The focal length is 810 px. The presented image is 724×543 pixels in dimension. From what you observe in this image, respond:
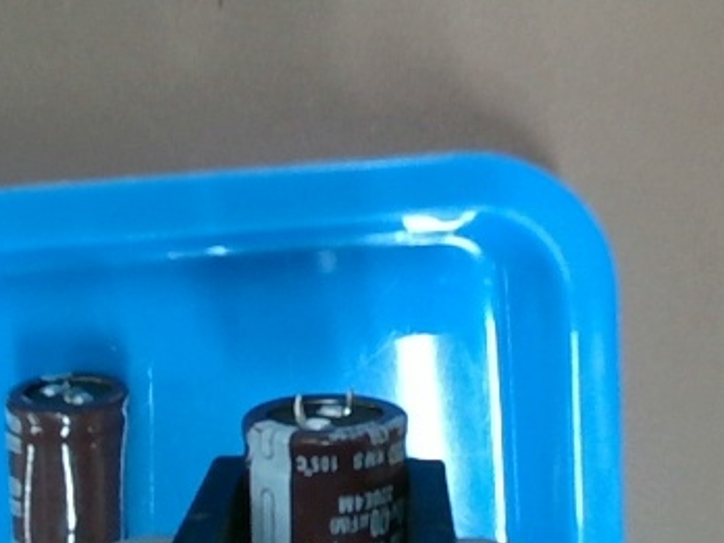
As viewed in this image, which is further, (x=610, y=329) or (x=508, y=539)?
(x=508, y=539)

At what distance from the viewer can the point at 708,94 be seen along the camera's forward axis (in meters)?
0.22

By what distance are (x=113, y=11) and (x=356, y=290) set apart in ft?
0.32

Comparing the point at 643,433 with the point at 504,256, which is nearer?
the point at 504,256

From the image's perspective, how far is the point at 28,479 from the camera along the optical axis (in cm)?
20.0

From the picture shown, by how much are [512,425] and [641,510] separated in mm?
51

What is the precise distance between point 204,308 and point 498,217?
0.09 meters

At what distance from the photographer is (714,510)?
243 mm

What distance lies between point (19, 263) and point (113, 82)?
0.178 feet

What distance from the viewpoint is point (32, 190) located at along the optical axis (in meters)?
0.18

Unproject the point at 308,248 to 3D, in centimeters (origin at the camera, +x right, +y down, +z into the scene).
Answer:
(-1.4, -0.6, 21.9)

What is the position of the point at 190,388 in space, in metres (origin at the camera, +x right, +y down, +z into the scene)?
(-0.047, 0.032, 0.226)

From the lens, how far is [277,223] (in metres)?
0.19

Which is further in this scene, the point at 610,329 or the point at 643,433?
the point at 643,433

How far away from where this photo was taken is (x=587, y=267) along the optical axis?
192 millimetres

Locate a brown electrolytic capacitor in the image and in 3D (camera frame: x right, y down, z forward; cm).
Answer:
(325,541), at (-0.6, 4.5, 13.7)

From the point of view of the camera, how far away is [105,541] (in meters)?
0.21

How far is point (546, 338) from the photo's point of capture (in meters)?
0.21
